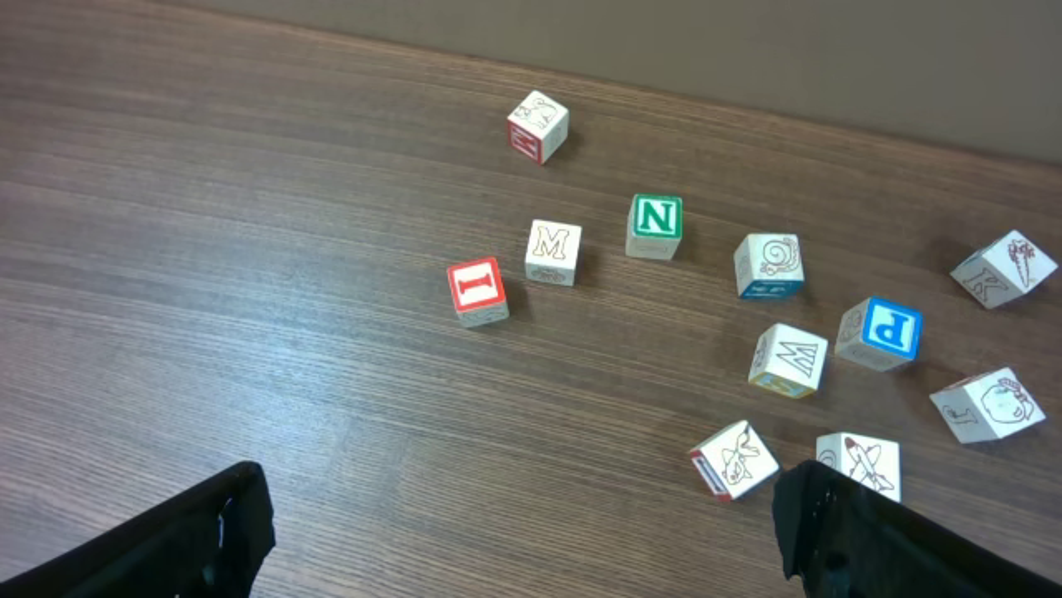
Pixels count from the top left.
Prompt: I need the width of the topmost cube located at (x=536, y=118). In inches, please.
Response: 1.4 in

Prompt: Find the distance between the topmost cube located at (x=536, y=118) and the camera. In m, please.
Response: 0.360 m

